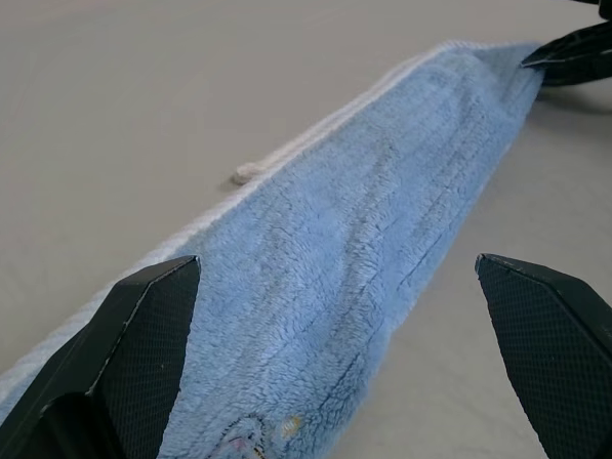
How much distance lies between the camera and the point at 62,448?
2.13 inches

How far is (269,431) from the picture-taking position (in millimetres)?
131

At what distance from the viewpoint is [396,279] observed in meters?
0.18

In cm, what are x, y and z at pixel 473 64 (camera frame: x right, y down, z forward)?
(12.4, -12.3, 29.9)

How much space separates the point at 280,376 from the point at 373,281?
0.190ft

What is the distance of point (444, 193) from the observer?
221 millimetres

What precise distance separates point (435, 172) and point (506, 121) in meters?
0.08

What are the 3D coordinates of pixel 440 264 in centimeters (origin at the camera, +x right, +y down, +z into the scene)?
(6.2, 1.7, 18.8)

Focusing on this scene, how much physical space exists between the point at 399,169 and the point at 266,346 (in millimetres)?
127

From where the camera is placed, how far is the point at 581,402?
66 millimetres

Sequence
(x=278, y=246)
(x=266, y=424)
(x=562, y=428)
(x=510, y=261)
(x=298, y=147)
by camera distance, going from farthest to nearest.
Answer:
(x=298, y=147) > (x=278, y=246) > (x=266, y=424) > (x=510, y=261) > (x=562, y=428)

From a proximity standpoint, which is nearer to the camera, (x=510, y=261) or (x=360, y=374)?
(x=510, y=261)

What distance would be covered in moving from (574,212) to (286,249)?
0.16 metres

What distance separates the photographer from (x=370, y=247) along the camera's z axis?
0.606 ft

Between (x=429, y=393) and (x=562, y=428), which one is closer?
(x=562, y=428)

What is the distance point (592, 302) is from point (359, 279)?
0.348 ft

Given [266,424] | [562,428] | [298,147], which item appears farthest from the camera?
[298,147]

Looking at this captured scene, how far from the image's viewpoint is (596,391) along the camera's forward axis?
62 mm

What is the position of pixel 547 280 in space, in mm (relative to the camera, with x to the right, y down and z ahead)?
(47, 10, 78)

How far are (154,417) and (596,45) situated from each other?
35.3 cm

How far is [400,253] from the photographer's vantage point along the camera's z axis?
0.19 metres

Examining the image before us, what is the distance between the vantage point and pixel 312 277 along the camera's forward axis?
17.0cm
